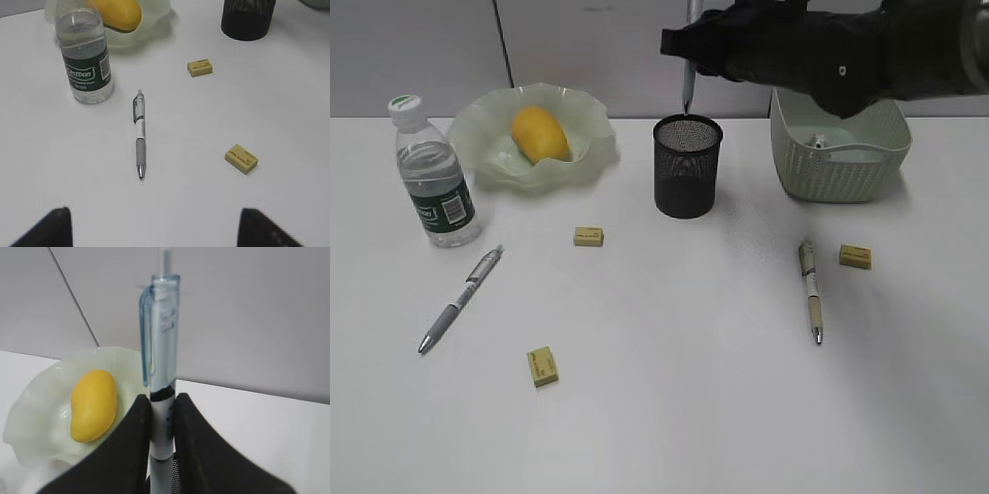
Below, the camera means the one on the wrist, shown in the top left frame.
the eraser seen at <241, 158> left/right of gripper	right
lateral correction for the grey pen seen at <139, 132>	left
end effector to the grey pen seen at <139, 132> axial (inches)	12.9
